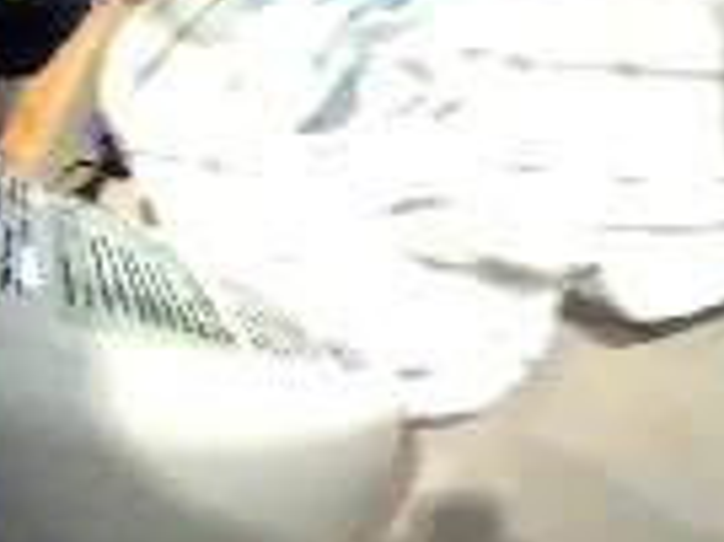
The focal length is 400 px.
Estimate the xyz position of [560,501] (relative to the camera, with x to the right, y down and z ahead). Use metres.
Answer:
(0.094, 0.115, 0.173)

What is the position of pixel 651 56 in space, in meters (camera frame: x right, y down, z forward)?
(0.141, -0.097, 0.149)

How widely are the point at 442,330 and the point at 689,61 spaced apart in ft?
0.58

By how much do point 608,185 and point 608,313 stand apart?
0.06m

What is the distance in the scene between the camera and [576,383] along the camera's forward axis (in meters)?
0.18

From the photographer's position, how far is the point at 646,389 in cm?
16.5

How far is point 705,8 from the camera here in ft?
0.45

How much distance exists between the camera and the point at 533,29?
167mm

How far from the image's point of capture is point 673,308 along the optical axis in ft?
0.47

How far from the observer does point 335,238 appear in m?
0.20

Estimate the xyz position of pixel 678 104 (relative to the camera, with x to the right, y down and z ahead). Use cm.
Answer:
(15.1, -7.2, 14.8)

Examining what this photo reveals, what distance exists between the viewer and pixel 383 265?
0.638 feet

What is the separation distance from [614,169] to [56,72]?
57.4 cm

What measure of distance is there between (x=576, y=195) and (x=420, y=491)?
0.16 metres

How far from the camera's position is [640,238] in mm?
153

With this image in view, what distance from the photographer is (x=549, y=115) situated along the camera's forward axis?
17.0 centimetres

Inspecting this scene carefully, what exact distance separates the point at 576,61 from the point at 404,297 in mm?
142

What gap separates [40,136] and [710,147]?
60.6cm
